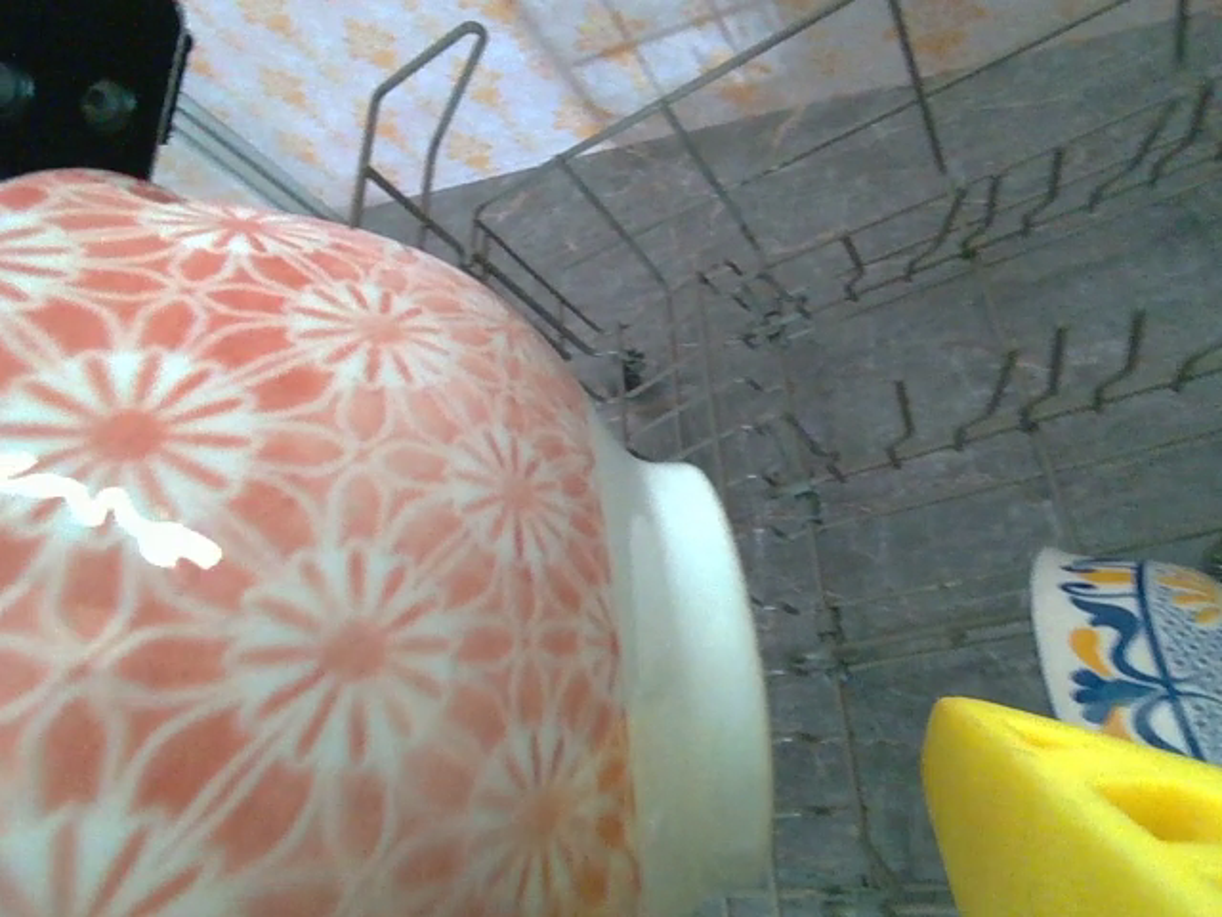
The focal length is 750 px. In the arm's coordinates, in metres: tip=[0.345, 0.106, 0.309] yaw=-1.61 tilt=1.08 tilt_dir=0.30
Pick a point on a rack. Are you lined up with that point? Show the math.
Rack: pixel (860, 287)
Where the gripper would land if it went straight down: (999, 837)
Gap right in the image ≈ -0.006 m
Gap up in the image ≈ 0.300 m
Image right, in the arm's axes = (cos(yaw), sin(yaw)) = (cos(-1.61), sin(-1.61)) = (-0.039, -0.999)
Image up, in the arm's axes = (-sin(yaw), cos(yaw)) = (0.999, -0.039)
Move = gap right · image right + gap up · image up = -0.006 · (-0.039, -0.999) + 0.300 · (0.999, -0.039) = (0.300, -0.006) m
New position = tip + move = (0.345, 0.106) + (0.300, -0.006) = (0.645, 0.100) m
Distance to move = √(0.300² + (-0.006)²) = 0.300 m
Lined up (within 0.02 m)? 0.300 ≥ 0.02, so no
